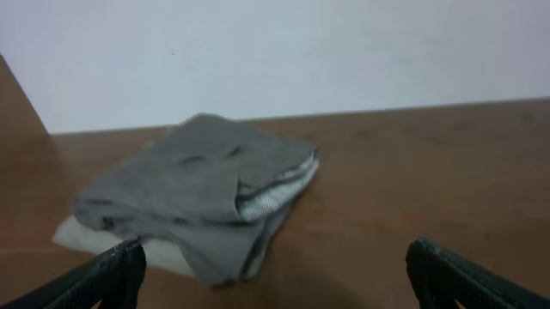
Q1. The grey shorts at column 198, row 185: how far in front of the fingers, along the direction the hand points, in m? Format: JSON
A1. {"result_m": 0.171}

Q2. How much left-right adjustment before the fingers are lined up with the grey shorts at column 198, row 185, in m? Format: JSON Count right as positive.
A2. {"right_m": -0.080}

